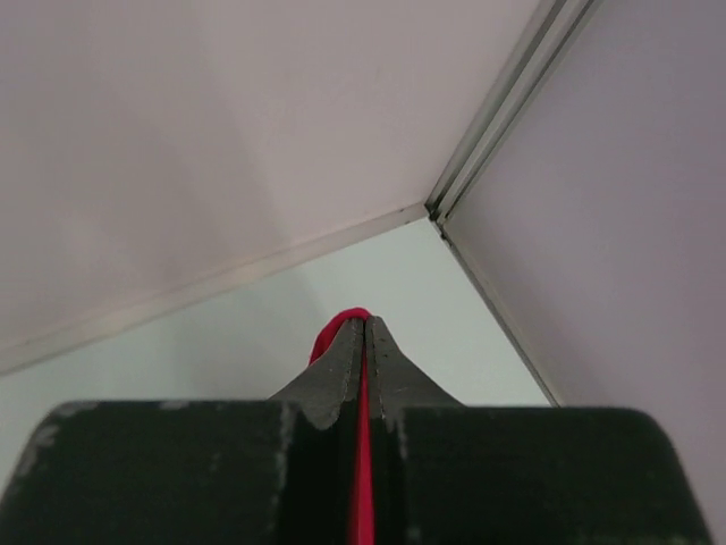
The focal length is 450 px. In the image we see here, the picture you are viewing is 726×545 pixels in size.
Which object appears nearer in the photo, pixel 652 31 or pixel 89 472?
pixel 89 472

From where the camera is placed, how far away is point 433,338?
0.475 metres

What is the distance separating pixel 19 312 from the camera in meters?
0.370

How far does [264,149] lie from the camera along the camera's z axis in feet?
1.147

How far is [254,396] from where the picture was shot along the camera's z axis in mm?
404

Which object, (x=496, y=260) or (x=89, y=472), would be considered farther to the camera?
(x=496, y=260)

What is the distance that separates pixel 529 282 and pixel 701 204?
0.200 metres

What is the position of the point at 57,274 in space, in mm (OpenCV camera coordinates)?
(-249, -1, 351)

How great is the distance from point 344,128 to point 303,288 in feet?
0.562

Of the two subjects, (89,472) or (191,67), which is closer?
(89,472)

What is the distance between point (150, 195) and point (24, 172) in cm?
8.0

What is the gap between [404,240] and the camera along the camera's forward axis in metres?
0.526

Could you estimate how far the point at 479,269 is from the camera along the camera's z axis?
57.6 centimetres

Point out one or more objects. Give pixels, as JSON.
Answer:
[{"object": "red cloth", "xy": [324, 336]}]

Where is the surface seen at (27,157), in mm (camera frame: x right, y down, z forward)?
(-198, -69, 254)

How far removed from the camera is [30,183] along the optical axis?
27.0 centimetres

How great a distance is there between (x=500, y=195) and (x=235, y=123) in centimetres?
31.1

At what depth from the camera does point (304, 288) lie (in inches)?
18.34
